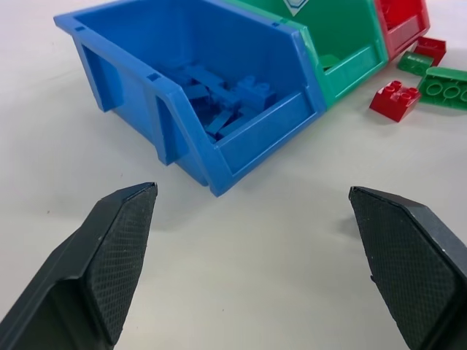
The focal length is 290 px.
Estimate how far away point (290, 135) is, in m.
0.208
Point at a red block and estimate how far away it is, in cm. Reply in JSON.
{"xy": [395, 101], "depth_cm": 27.0}
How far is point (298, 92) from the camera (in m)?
0.212
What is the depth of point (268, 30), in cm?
21.7
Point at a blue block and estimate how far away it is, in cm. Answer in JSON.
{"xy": [257, 95], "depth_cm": 23.4}
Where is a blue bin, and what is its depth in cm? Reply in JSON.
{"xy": [147, 76], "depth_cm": 17.3}
